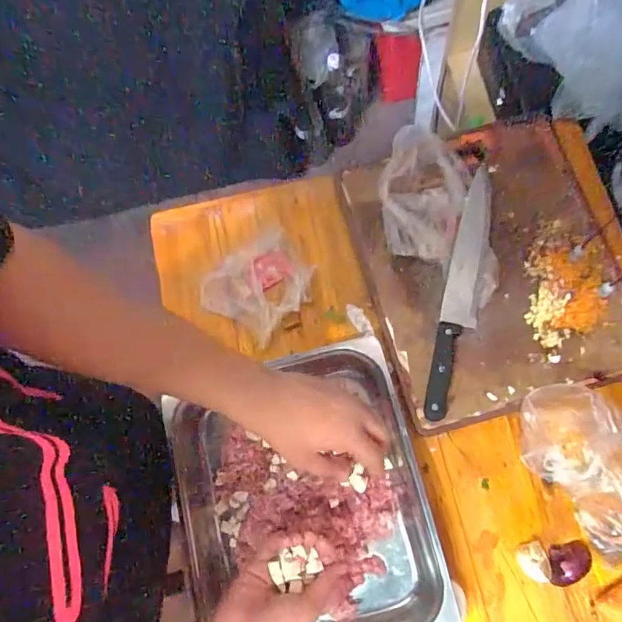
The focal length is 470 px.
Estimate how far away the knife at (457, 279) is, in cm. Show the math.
Opposite edges: (485, 166), (439, 421)
Physical span across the line of sight: about 31.8 cm
Span in pixels = sqrt((485 - 439)^2 + (421 - 166)^2) = 259 px
Depth = focal length * physical span / span in pixels = 470 * 31.8 / 259 = 57.7 cm
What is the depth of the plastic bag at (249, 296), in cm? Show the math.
Opposite edges: (283, 231), (207, 311)
Physical span across the line of sight: about 14.4 cm
Span in pixels = sqrt((283 - 207)^2 + (311 - 231)^2) = 110 px
Depth = focal length * physical span / span in pixels = 470 * 14.4 / 110 = 61.5 cm
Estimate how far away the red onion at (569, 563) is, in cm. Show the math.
Opposite edges: (569, 541), (569, 586)
Physical span across the line of sight: about 4.8 cm
Span in pixels = 586 - 541 = 45 px
Depth = focal length * physical span / span in pixels = 470 * 4.8 / 45 = 50.1 cm
